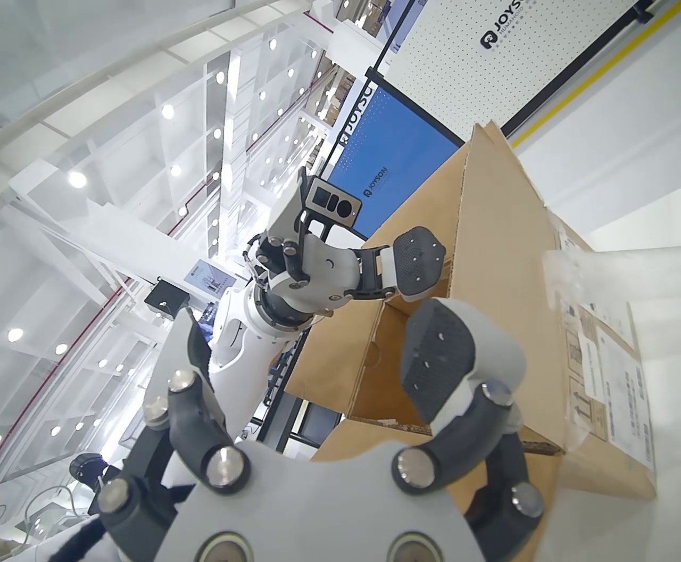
[request] Please report how much more distance separates the camera from point x=421, y=265 than from point x=218, y=444.
[reply] 13.3 cm.
[request] Is point x=329, y=100 nearer to the point the photo was taken from than point x=279, y=305? (yes/no)
[reply] No.
[request] How far is point x=305, y=361 from where the picture was taken?
[reply] 47.5 cm.
[request] Does point x=307, y=205 lie farther from the camera than point x=389, y=126? (yes/no)
[reply] No.
[request] How far does point x=279, y=305 sit from point x=389, y=126?
[reply] 210.1 cm.
